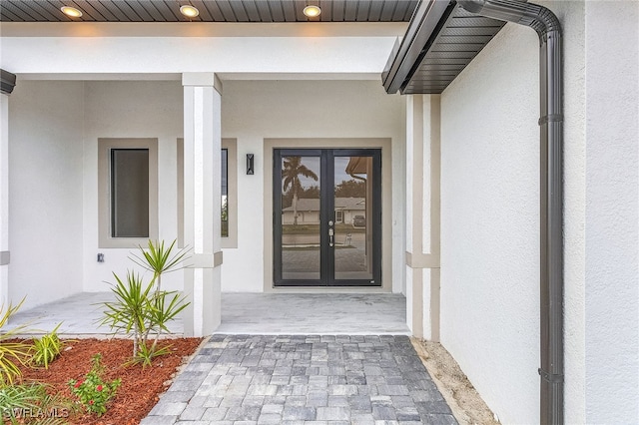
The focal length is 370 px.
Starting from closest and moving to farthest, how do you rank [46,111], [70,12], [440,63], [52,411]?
1. [52,411]
2. [440,63]
3. [70,12]
4. [46,111]

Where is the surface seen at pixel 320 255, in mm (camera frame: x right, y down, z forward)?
(25, 736, 6301)

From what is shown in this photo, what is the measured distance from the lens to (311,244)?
632 cm

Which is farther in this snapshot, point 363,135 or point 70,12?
point 363,135

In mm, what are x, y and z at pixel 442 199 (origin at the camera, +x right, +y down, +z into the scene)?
(1323, -145, 3988)

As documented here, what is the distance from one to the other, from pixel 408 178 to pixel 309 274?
2.79 m

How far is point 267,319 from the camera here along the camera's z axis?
470cm

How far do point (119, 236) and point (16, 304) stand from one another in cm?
176

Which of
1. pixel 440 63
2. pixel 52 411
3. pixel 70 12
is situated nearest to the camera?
pixel 52 411

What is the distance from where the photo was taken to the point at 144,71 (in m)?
4.17

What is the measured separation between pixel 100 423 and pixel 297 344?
188 cm

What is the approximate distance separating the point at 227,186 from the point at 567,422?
5481 mm

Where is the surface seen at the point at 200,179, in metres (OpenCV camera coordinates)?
(-1.33, -0.37, 4.15)

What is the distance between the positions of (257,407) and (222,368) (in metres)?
0.75

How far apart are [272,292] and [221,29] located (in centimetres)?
399

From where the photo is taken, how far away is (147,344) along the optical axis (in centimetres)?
387

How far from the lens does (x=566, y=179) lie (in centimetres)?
183

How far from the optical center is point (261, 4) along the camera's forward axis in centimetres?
379

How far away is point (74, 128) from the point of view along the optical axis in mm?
6066

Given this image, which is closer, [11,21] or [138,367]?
[138,367]

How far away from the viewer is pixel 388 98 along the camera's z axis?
20.2ft

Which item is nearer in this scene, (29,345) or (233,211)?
(29,345)

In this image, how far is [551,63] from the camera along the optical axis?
186cm
